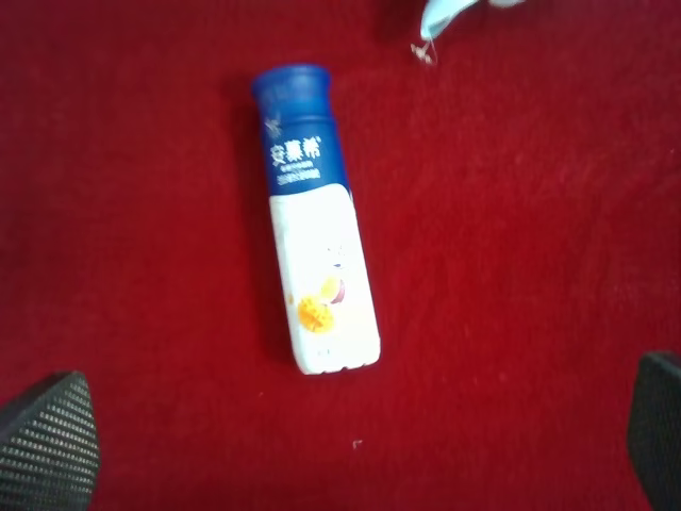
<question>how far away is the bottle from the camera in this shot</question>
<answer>355 mm</answer>
